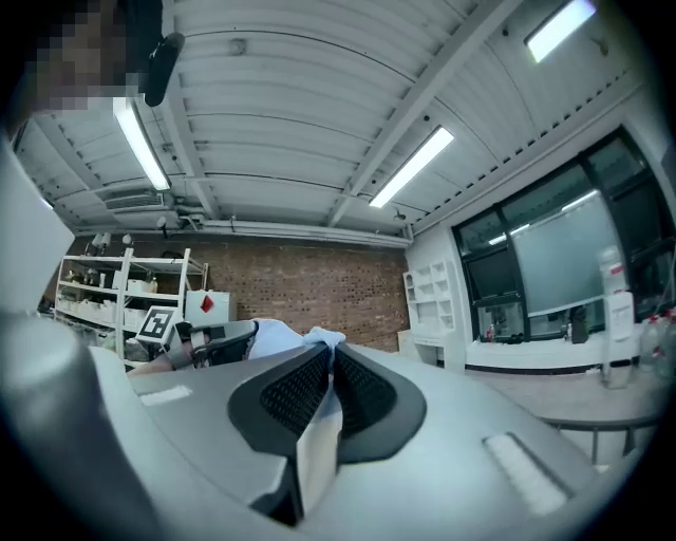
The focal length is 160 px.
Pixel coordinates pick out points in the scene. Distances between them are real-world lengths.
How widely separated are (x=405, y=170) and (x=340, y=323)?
231.4cm

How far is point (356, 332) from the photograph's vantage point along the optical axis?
2.599m

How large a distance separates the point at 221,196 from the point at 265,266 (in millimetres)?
1241

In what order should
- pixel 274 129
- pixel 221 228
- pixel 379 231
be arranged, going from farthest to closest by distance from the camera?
pixel 379 231 → pixel 221 228 → pixel 274 129

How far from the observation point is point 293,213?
8.426ft

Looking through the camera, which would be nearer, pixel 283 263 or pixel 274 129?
pixel 274 129

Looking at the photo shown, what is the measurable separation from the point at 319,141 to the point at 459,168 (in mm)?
1872

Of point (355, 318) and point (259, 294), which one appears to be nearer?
point (259, 294)

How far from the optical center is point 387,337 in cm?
276.8

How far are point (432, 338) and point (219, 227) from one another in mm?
3528

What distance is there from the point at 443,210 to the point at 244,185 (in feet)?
10.584

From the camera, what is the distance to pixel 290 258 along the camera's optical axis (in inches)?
100.52

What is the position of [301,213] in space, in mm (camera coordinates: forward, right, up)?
(2603, -561, 886)

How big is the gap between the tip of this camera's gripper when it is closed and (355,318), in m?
2.721

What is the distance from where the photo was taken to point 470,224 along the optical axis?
93.36 inches

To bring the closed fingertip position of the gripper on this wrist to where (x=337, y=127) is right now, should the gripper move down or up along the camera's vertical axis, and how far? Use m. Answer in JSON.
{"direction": "up", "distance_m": 1.366}

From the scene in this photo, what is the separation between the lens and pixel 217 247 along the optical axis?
216.0 cm

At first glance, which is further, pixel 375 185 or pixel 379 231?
pixel 379 231

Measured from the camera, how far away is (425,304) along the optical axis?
112.80 inches

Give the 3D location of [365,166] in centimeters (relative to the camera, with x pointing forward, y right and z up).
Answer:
(155.2, 34.0, 108.3)

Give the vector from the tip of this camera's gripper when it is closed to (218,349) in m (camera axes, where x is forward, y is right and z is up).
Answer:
(0.075, -0.158, -0.065)

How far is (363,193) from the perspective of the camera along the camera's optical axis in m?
2.202

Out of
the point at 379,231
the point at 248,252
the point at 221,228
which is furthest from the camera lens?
the point at 379,231

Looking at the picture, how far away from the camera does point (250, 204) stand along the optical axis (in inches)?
85.90

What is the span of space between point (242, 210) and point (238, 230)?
42.4 cm

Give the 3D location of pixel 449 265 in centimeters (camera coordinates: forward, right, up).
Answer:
(231.5, 190.4, 0.7)

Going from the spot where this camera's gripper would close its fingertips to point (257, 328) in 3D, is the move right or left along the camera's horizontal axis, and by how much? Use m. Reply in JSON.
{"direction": "left", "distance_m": 0.115}
